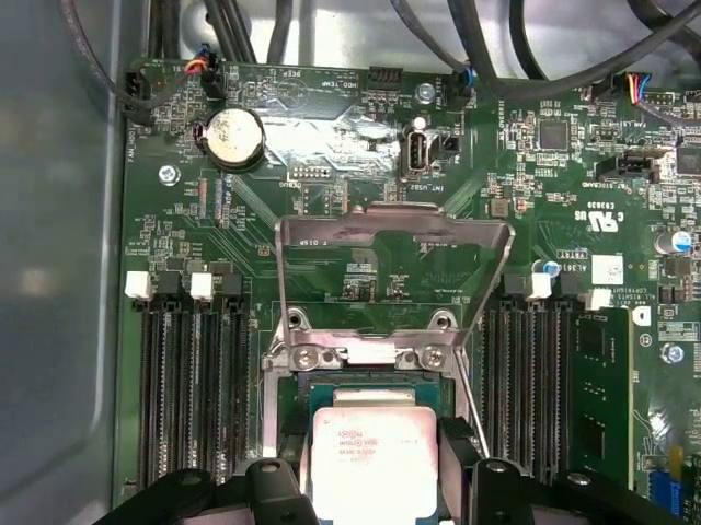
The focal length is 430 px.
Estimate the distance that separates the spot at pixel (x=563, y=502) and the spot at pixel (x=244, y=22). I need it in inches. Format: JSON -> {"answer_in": 7.9}
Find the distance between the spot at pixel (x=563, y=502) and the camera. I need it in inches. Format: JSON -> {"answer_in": 3.9}
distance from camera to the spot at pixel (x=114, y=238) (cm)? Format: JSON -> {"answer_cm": 15.4}
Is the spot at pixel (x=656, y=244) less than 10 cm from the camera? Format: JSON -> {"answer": false}
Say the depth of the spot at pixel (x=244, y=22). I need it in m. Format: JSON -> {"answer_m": 0.180}
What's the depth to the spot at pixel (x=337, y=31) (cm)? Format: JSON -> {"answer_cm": 18.1}
